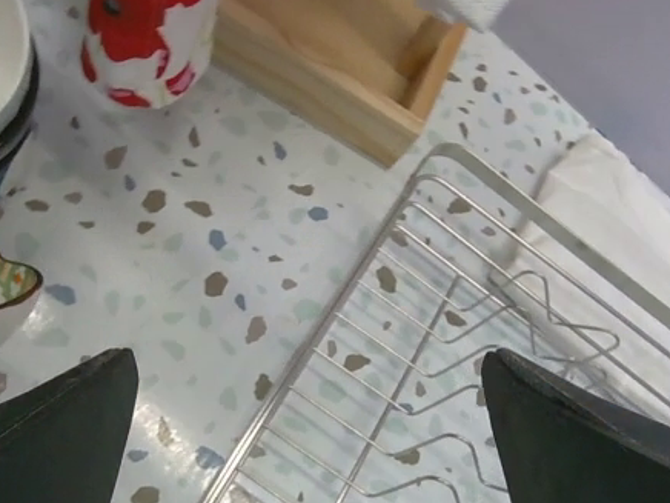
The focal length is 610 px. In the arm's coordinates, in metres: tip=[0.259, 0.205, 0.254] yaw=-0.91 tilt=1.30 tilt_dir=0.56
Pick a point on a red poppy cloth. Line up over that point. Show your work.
Red poppy cloth: pixel (154, 5)
Going straight down, the gripper lands at: (178, 472)
Gap right in the picture ≈ -0.048 m
Gap up in the picture ≈ 0.187 m
Picture right, in the arm's axes = (cos(yaw), sin(yaw)) = (cos(-0.91), sin(-0.91)) = (0.614, -0.790)
Picture up, in the arm's axes = (-sin(yaw), cos(yaw)) = (0.790, 0.614)
Move = gap right × picture right + gap up × picture up = -0.048 × (0.614, -0.790) + 0.187 × (0.790, 0.614) = (0.118, 0.153) m
Goal = tip + move = (0.259, 0.205) + (0.118, 0.153) = (0.377, 0.358) m
Length of the move = √(0.118² + 0.153²) = 0.193 m
Lined up already (within 0.02 m)? 0.193 ≥ 0.02, so no
